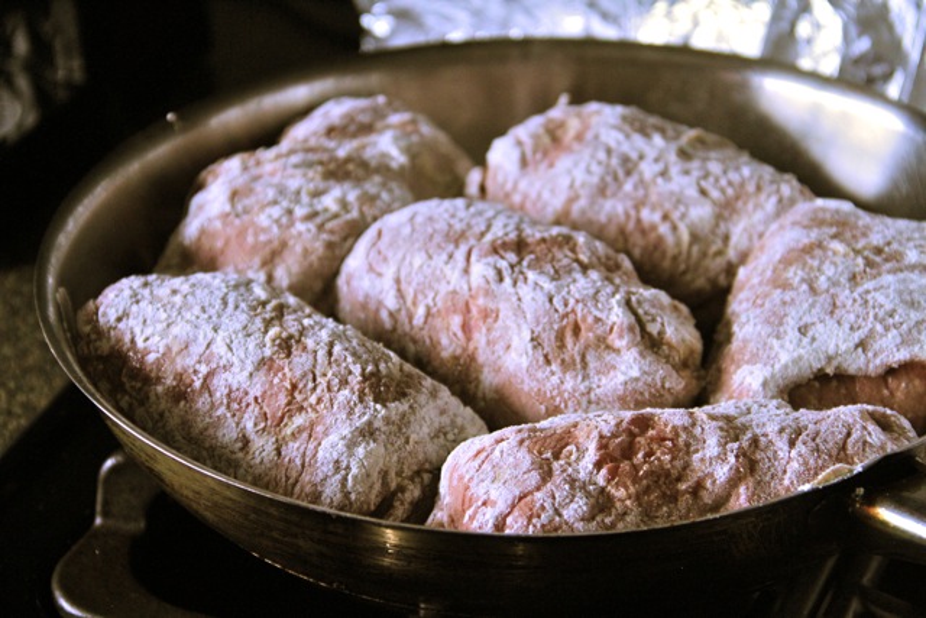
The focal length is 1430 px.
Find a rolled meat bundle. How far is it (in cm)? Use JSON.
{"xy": [654, 465], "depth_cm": 34.1}
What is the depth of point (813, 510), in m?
0.323
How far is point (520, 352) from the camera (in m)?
0.387
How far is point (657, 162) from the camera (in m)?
0.448
